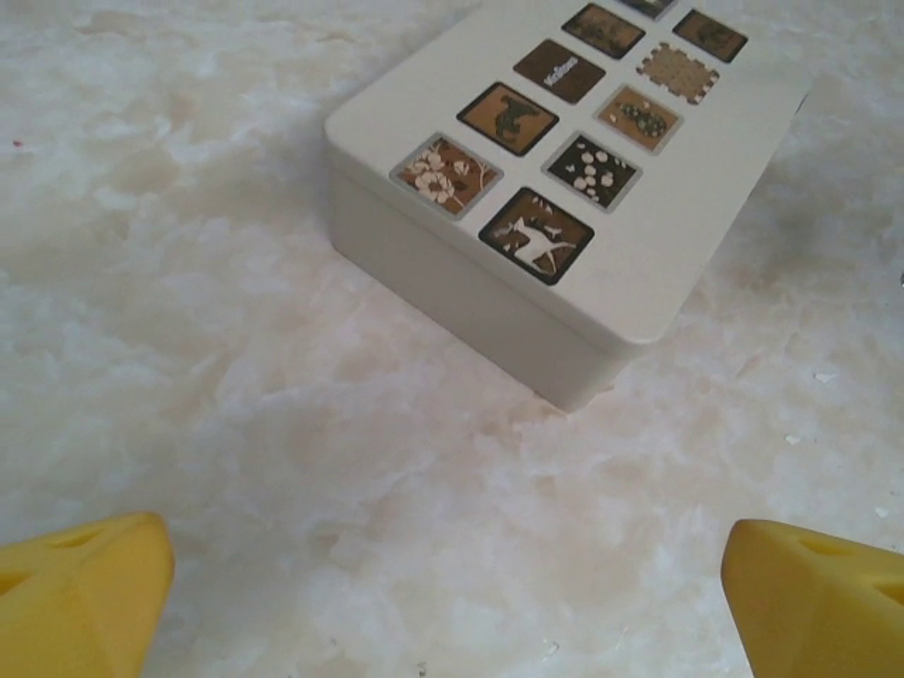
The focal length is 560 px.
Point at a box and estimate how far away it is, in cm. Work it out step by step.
Location: (544, 177)
Edge pixels: (416, 54), (709, 258)
Size in the image = sqrt((709 - 416)**2 + (258 - 54)**2) = 357 px
Physical size ~ 17.6 cm
Depth = focal length * physical size / size in the image = 560 * 17.6 / 357 = 27.6 cm
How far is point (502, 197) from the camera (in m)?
0.245
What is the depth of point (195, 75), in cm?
37.2
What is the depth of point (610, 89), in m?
0.290
